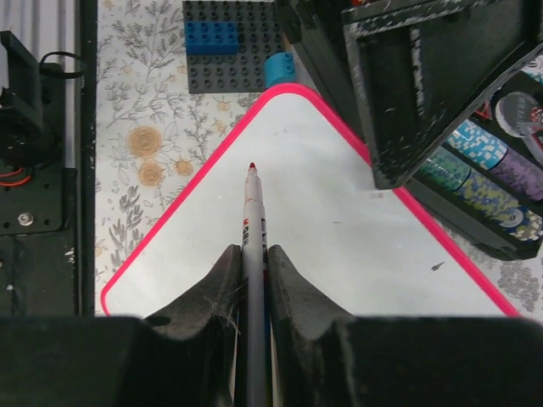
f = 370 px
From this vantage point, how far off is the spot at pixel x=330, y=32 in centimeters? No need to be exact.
Its depth is about 32 cm.
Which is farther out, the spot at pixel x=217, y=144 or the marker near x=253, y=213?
That would be the spot at pixel x=217, y=144.
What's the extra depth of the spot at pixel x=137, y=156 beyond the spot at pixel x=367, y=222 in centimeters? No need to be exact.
About 21 cm further away.
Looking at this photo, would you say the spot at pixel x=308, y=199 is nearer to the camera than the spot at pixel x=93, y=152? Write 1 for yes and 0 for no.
1
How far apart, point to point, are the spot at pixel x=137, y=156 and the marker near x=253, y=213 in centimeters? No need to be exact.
Close to 32 cm.
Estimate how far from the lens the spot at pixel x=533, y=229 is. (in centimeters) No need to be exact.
About 43 cm.
